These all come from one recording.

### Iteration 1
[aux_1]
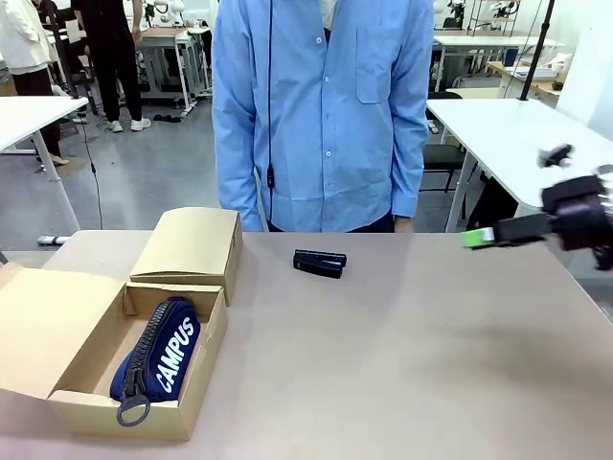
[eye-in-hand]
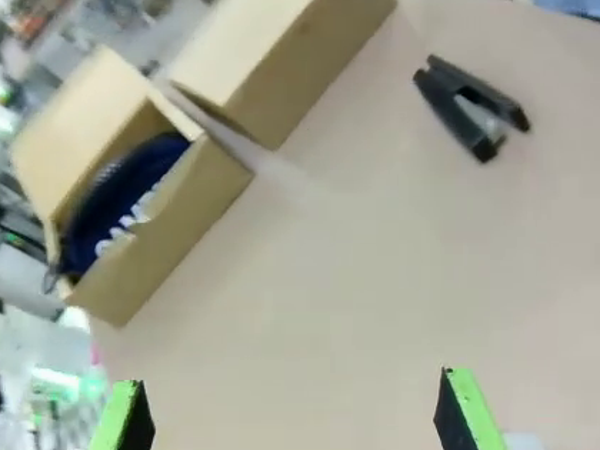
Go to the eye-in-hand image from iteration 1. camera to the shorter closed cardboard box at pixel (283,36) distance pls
52.5 cm

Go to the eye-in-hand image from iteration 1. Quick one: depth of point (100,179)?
56.4 cm


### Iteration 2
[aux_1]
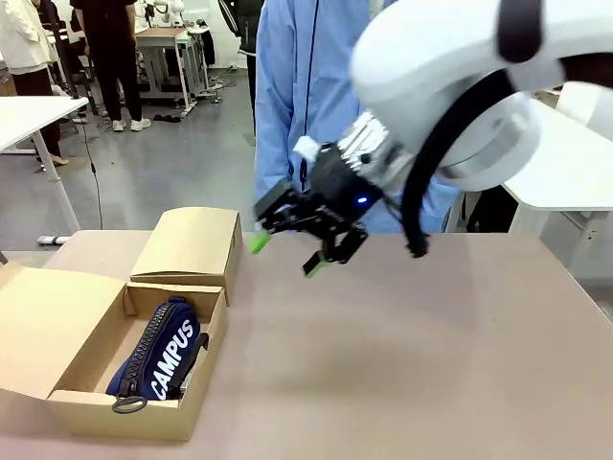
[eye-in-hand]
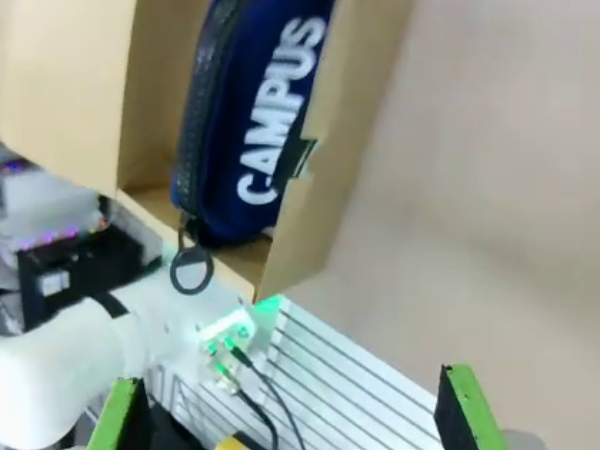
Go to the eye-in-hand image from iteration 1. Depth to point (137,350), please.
54.6 cm

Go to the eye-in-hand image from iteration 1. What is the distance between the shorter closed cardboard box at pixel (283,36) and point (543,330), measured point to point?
38.1 cm

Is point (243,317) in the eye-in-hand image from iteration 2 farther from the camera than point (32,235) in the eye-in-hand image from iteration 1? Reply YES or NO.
NO

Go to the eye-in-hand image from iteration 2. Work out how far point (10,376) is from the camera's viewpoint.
44.3 cm

